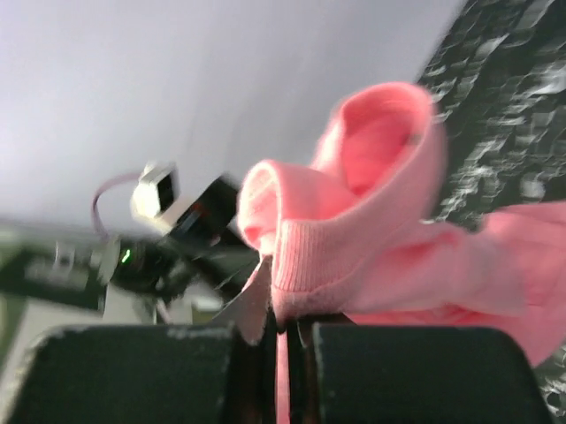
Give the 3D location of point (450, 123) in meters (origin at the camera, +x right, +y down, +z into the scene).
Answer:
(0.276, -0.156, 0.578)

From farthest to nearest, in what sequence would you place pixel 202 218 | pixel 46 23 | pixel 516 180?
pixel 46 23
pixel 516 180
pixel 202 218

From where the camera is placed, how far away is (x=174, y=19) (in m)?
0.537

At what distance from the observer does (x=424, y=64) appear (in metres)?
0.648

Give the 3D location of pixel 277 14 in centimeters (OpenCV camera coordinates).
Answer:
(-1.5, -33.1, 56.5)

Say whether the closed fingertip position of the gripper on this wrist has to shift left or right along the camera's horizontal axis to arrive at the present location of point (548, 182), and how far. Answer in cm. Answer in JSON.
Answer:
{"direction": "right", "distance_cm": 33.3}

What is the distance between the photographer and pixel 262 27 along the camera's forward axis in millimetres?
574

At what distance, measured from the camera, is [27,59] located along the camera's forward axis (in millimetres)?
534

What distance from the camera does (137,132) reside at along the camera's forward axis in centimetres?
65.2

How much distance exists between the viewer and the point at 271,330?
0.073 m

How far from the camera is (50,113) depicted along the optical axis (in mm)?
596

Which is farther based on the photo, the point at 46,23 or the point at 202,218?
the point at 46,23

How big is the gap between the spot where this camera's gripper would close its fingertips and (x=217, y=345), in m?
0.117

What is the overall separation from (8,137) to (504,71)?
82.7 cm

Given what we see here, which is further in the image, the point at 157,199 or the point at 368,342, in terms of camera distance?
the point at 157,199

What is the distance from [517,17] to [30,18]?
70.6cm

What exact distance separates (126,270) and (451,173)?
1.646 ft

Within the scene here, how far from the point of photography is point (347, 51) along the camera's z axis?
0.631m

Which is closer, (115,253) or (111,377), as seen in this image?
(111,377)

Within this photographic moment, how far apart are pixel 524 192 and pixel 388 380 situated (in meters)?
0.528

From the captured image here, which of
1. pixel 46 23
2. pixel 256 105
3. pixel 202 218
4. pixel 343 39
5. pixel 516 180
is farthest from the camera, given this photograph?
pixel 256 105

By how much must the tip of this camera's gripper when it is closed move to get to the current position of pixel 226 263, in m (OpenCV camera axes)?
(-0.059, 0.030, 0.206)

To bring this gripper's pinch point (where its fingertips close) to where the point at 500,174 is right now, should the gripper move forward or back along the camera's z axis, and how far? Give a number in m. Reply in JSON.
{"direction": "forward", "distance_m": 0.341}

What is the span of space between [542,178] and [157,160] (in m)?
0.652

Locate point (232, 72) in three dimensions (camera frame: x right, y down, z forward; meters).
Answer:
(-0.097, -0.255, 0.614)

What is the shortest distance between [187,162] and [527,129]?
59.0 centimetres

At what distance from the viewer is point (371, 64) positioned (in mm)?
657
